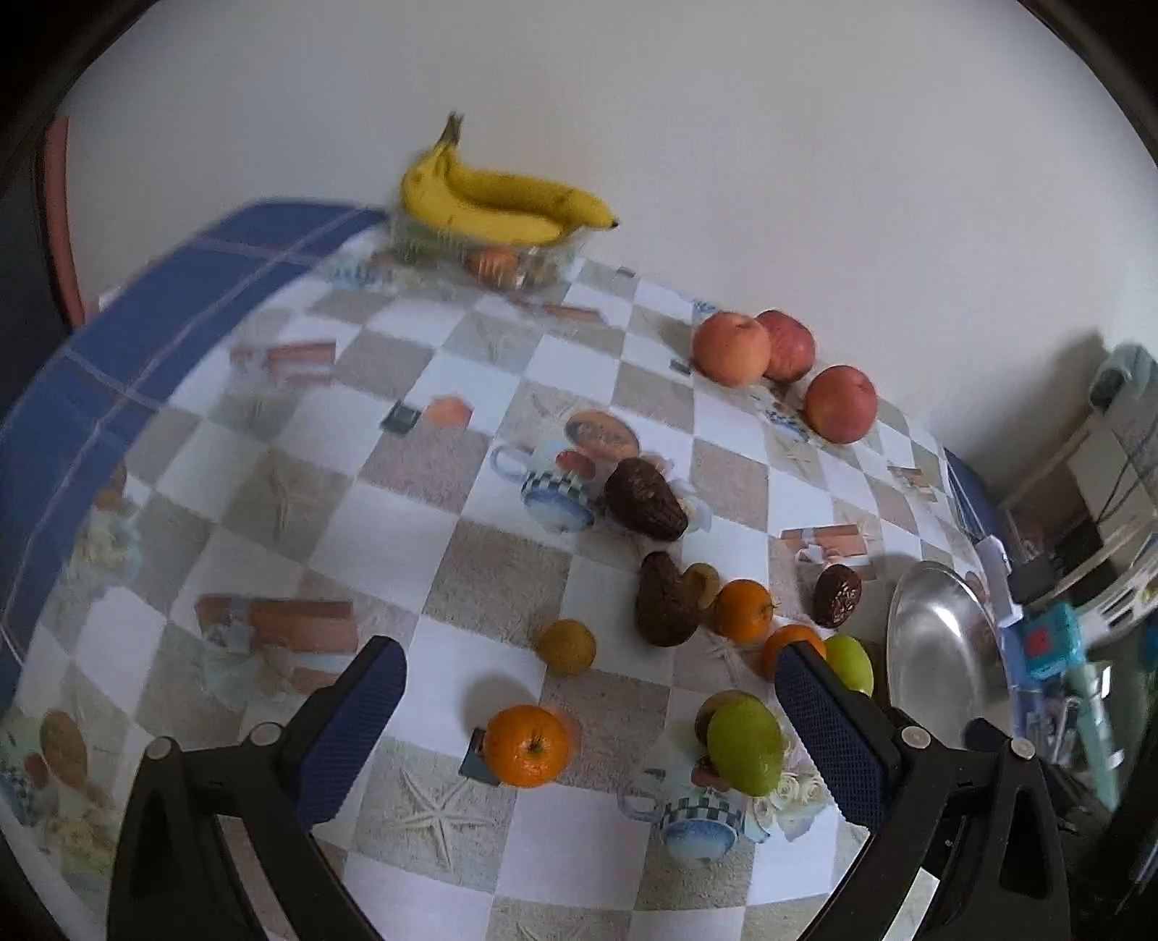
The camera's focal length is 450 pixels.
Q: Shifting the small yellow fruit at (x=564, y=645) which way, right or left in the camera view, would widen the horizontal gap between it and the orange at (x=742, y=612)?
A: left
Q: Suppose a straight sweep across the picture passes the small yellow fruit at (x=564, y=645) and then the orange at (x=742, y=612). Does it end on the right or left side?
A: right
